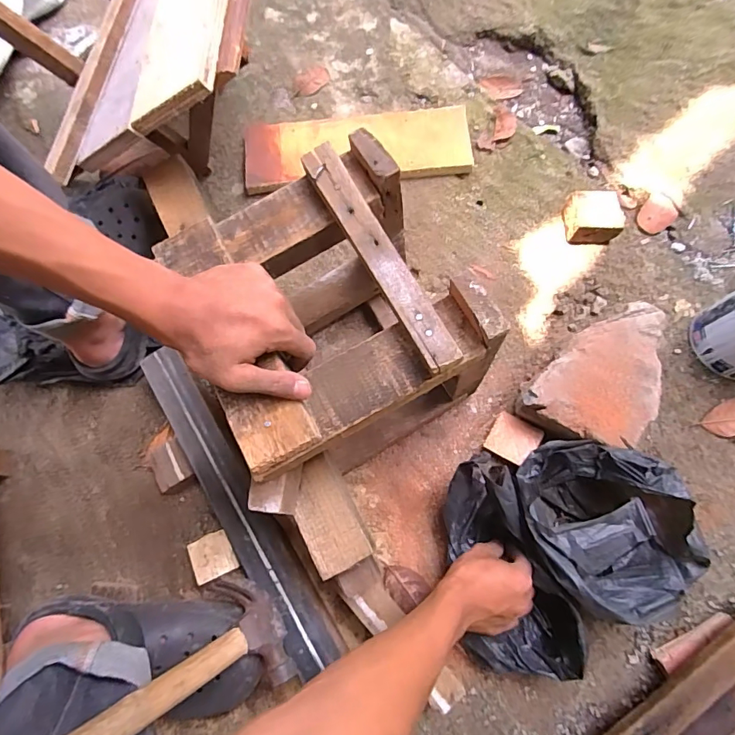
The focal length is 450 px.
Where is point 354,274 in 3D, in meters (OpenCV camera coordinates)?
(-0.017, -0.125, 0.602)

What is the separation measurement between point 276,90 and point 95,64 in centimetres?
30.2

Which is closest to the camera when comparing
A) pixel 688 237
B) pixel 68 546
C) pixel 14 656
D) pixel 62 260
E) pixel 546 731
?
pixel 62 260

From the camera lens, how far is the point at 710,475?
0.577 meters

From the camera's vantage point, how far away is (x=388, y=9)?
2.701ft

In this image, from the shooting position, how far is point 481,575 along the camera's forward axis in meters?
0.463

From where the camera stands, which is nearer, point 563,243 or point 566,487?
point 566,487

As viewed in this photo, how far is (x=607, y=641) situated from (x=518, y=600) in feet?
0.539

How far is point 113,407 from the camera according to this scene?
2.189 feet

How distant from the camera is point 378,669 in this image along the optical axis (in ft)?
1.045

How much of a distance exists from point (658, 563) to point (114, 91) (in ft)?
2.673

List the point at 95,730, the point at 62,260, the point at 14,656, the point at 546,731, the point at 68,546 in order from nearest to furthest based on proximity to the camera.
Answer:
the point at 62,260 → the point at 95,730 → the point at 14,656 → the point at 546,731 → the point at 68,546

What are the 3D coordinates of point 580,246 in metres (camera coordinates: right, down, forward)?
(0.315, -0.180, 0.666)

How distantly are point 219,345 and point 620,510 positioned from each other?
0.435 metres

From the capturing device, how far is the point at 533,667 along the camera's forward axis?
48.4 centimetres

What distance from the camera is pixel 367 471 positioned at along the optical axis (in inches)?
23.42

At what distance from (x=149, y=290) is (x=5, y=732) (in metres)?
0.375

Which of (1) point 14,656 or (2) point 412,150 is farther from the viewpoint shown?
(2) point 412,150

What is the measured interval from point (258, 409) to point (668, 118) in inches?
32.35

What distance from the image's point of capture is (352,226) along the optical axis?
1.277 feet

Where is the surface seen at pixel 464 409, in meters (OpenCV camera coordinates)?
(0.131, 0.057, 0.610)

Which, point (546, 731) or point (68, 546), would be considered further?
point (68, 546)

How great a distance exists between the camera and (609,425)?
1.730 ft
